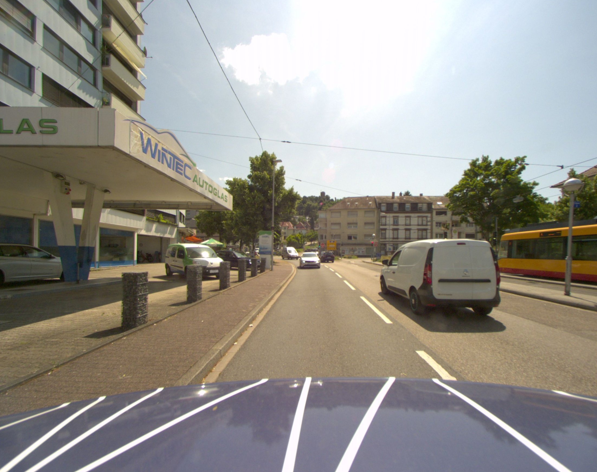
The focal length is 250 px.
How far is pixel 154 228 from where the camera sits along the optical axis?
23.4 m

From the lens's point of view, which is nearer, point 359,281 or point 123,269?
point 359,281

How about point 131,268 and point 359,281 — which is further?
point 131,268

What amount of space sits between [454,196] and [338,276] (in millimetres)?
20275

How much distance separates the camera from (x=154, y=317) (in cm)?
584

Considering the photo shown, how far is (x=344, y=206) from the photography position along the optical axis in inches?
2542

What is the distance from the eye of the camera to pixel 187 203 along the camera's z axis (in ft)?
42.0

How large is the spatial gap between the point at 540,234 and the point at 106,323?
20409mm

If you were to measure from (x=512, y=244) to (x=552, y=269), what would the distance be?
11.2 feet

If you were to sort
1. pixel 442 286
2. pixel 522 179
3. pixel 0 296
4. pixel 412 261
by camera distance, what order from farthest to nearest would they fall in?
pixel 522 179, pixel 0 296, pixel 412 261, pixel 442 286

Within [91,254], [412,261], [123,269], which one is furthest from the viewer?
[123,269]

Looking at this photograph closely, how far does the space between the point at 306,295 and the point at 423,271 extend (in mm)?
4916

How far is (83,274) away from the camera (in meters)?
9.71

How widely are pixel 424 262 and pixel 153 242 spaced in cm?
2801

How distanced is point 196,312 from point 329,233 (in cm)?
5898

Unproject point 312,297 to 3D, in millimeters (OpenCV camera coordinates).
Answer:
(512, 2210, 8639)

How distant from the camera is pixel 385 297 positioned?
8.03 meters

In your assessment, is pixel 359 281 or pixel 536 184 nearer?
pixel 359 281

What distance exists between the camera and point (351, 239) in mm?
62703

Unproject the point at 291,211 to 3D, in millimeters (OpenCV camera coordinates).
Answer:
(-822, -3187, 33967)

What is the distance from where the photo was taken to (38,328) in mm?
4835

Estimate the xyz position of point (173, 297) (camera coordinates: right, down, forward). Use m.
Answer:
(-4.08, 2.05, 8.20)

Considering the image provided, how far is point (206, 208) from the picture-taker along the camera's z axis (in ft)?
44.0
